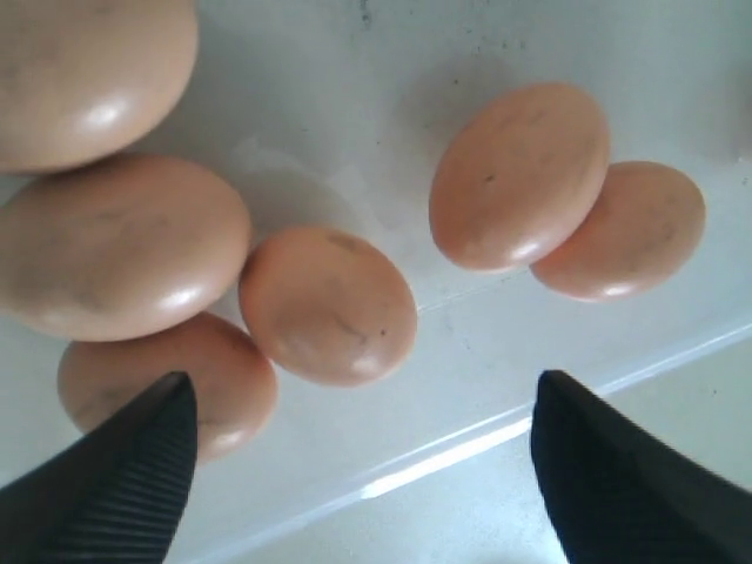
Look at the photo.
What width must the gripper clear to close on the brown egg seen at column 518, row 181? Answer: about 2.3 inches
